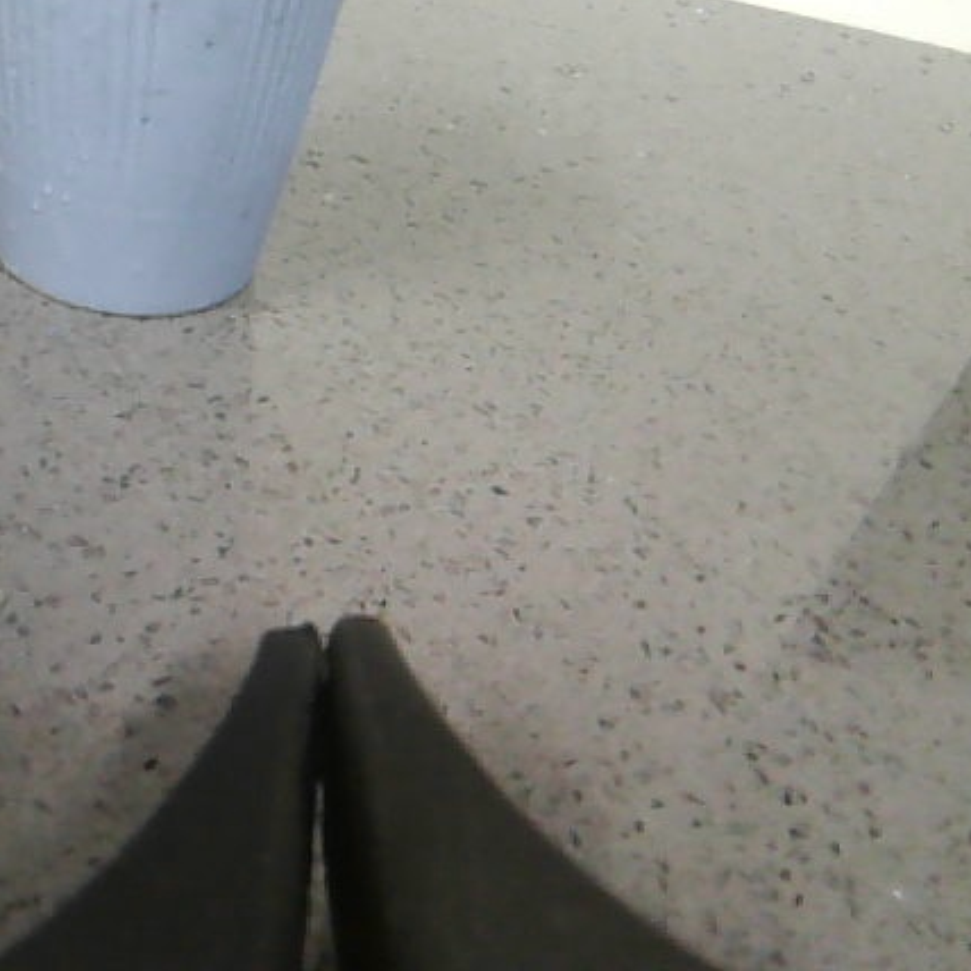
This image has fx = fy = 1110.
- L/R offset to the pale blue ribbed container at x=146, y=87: left: 30mm
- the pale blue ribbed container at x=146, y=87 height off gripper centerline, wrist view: up: 55mm
